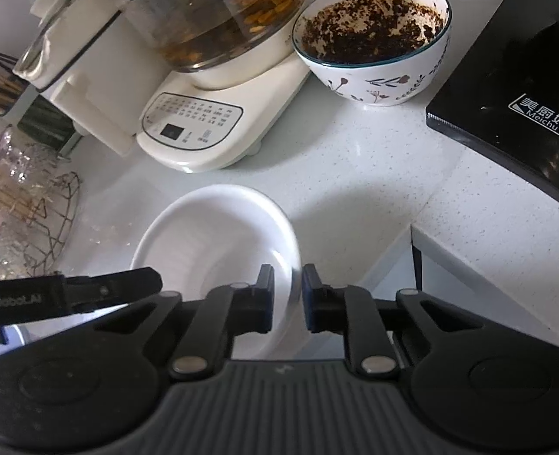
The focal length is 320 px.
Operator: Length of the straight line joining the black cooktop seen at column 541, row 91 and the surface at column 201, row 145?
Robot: 0.266 m
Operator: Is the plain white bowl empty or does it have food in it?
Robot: The plain white bowl looks empty.
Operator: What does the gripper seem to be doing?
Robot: Handling a white bowl
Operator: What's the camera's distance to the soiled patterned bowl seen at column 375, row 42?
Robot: 0.231 m
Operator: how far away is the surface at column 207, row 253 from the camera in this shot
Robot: 0.199 m
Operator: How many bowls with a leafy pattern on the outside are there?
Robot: One
